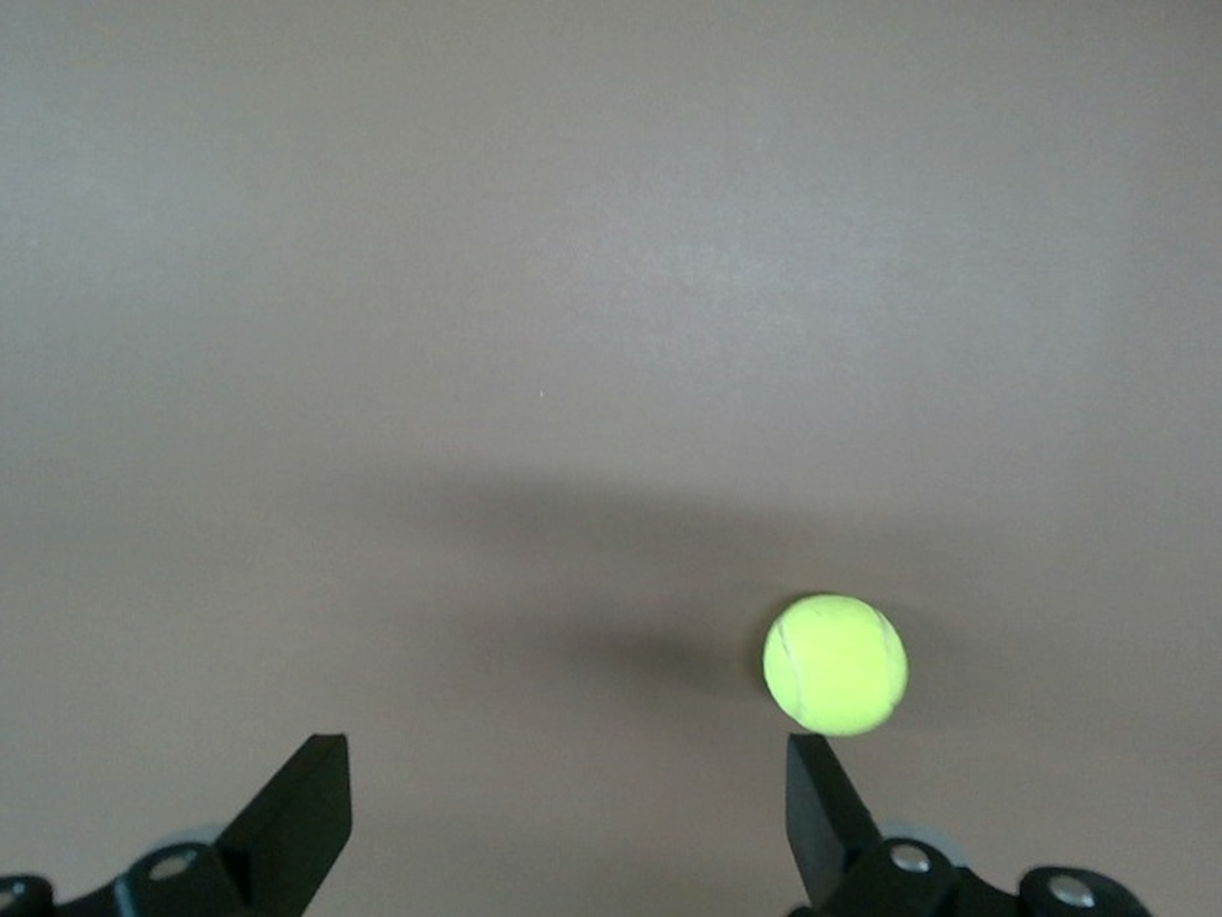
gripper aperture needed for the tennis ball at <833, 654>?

Looks like 6.4 cm.

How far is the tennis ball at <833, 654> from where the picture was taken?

Maybe 33.1 cm.

